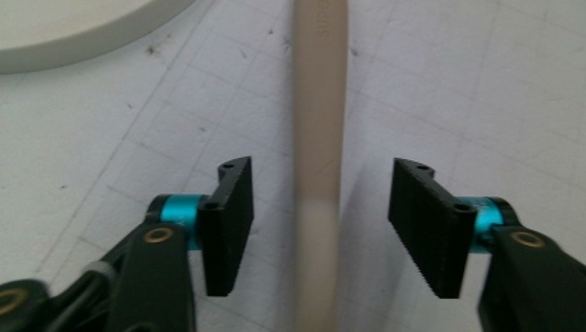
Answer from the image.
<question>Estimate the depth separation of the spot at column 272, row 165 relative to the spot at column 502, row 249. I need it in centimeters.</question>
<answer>5.5 cm</answer>
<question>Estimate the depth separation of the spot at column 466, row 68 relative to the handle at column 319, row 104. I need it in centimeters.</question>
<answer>2.3 cm</answer>
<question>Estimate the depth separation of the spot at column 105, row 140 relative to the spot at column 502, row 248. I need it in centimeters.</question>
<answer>5.3 cm</answer>
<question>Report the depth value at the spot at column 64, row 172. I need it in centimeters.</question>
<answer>11.2 cm</answer>
